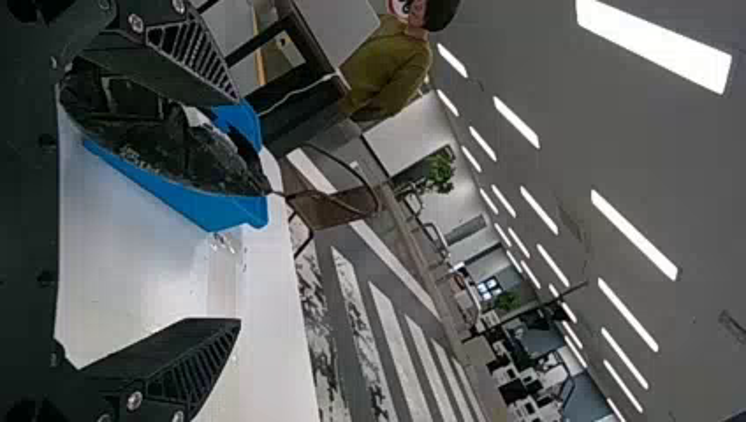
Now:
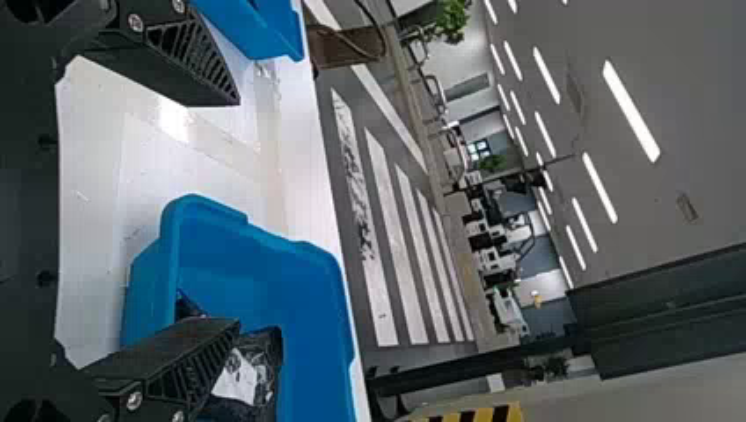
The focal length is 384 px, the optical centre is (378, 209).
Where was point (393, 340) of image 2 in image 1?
out of view
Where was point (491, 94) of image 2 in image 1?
[490, 232]
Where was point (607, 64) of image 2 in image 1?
[594, 192]
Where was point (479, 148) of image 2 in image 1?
[489, 287]
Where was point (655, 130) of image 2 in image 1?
[664, 249]
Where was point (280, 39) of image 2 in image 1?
[237, 208]
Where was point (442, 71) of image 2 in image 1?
[439, 217]
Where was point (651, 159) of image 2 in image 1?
[671, 277]
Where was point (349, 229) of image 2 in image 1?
[360, 397]
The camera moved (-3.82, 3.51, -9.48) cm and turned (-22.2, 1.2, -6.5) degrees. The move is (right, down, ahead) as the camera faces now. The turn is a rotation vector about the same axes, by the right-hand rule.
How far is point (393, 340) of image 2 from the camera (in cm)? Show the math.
Match in image 1: out of view, so can't triangulate
Depth by eye ≈ 288.0 cm
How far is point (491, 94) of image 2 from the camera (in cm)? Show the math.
Match in image 1: (490, 232)
Lens distortion: small
Without the rotation = (490, 232) rotated by (22.2, -1.2, 6.5) degrees = (492, 92)
Parallax in y = 92 - 94 = -2 px, too small to triangulate
Depth by eye ≈ 759.8 cm
